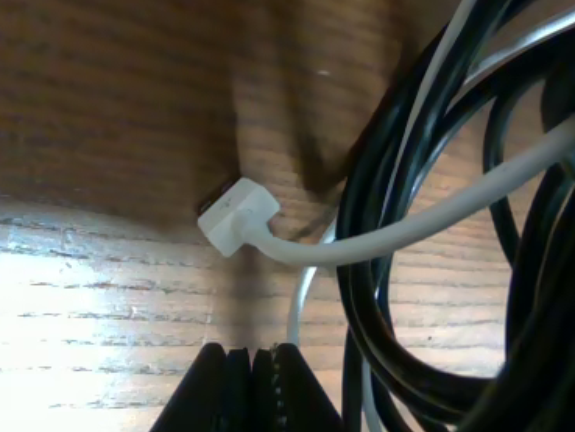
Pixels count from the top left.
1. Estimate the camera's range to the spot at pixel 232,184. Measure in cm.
11 cm
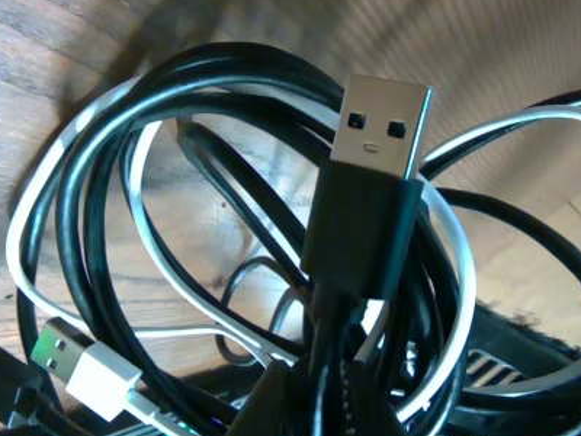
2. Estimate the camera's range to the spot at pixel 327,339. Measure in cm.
9 cm
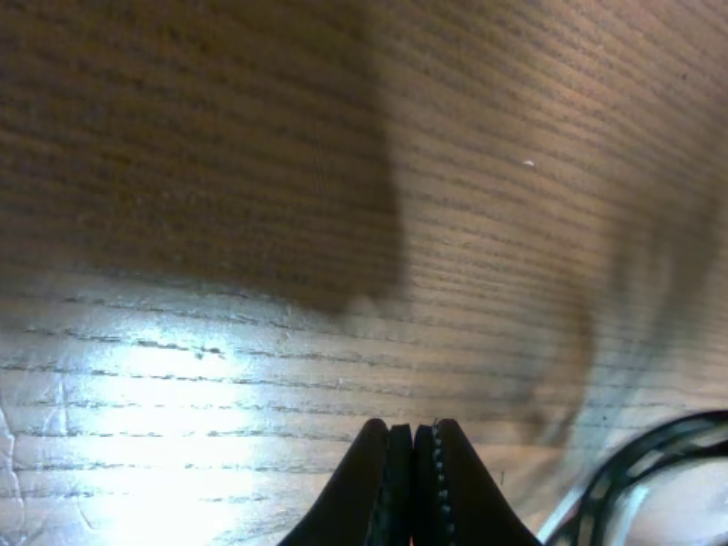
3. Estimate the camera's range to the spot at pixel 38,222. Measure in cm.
8 cm
